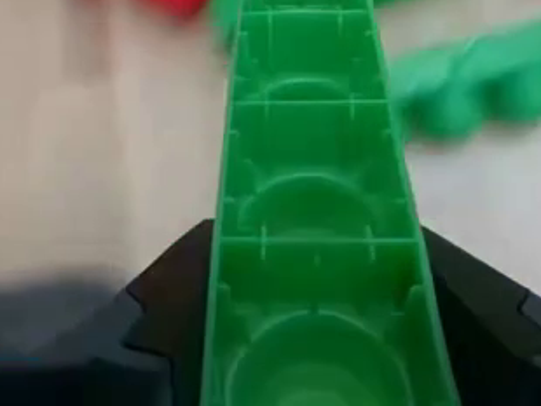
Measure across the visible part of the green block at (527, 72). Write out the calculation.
Real span ≈ 3.7 cm
Edges: (514, 26), (540, 116)
Span in the image = √((540 - 514)² + (116 - 26)²) = 94 px
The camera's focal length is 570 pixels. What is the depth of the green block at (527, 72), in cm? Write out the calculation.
Distance from the camera = focal length × real span / span in the image = 570 × 3.7 / 94 = 22.4 cm
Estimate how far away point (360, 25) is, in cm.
11.8
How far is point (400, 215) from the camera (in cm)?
8.5
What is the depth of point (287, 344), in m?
0.08
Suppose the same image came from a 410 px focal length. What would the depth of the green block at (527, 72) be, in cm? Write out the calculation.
Distance from the camera = focal length × real span / span in the image = 410 × 3.7 / 94 = 16.1 cm
